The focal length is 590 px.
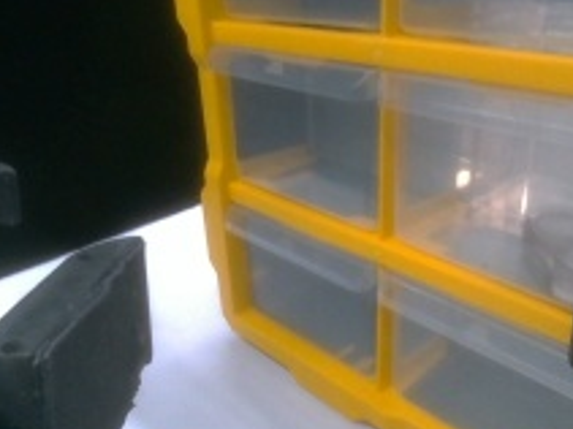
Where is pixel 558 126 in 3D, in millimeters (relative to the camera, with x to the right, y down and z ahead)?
(92, -30, 197)

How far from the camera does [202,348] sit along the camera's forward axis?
0.41 m

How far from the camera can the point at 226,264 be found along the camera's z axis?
0.39m

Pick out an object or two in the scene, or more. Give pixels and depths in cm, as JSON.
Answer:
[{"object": "cabinet", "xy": [549, 82], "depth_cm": 19.7}]

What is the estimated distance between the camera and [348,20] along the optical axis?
10.42 inches

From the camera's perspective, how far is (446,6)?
22.9 centimetres

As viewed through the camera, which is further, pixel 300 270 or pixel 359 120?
pixel 300 270

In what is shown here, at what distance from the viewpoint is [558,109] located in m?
0.20

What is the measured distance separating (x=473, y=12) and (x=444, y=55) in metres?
0.02

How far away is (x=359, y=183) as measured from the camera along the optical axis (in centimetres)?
29.4

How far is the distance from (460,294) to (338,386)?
4.44 inches

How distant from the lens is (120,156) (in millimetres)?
623

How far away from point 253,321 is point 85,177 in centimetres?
29.0

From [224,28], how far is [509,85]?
167mm

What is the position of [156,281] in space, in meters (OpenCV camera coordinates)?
(-0.108, 0.056, 0.496)

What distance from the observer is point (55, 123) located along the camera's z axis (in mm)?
569

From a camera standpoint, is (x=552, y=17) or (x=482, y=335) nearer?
(x=552, y=17)

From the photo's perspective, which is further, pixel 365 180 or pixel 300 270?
pixel 300 270
